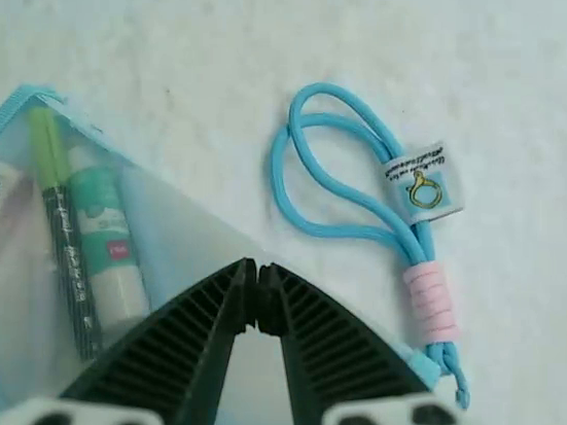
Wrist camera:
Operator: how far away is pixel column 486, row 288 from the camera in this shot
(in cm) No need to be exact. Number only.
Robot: 24
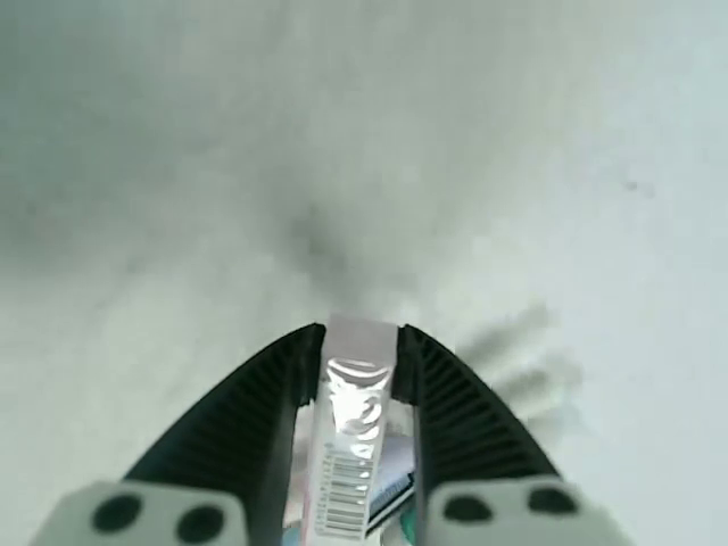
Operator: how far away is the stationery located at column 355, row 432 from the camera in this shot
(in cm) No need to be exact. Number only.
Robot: 13
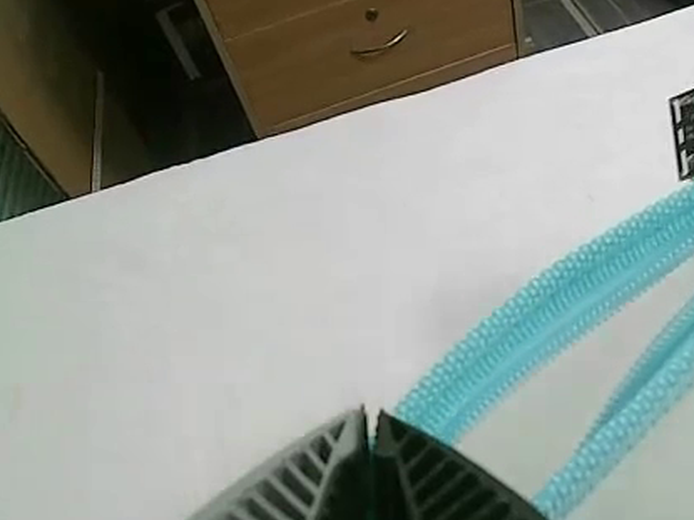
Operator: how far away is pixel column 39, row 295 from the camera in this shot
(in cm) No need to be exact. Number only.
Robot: 61
